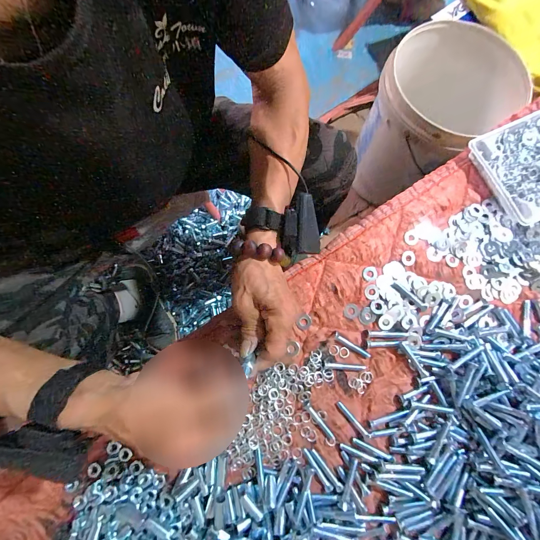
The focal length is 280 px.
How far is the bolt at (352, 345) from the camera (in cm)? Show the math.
Endpoints: (334, 334), (370, 357)
Real size ≈ 5.9 cm
Size in the image = sqrt((370 - 334)^2 + (357 - 334)^2) = 43 px
Depth = focal length * real size / size in the image = 280 * 5.9 / 43 = 38.4 cm
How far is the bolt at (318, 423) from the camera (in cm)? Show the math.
Endpoints: (304, 404), (335, 441)
Real size ≈ 6.5 cm
Size in the image = sqrt((335 - 304)^2 + (441 - 404)^2) = 48 px
Depth = focal length * real size / size in the image = 280 * 6.5 / 48 = 37.9 cm
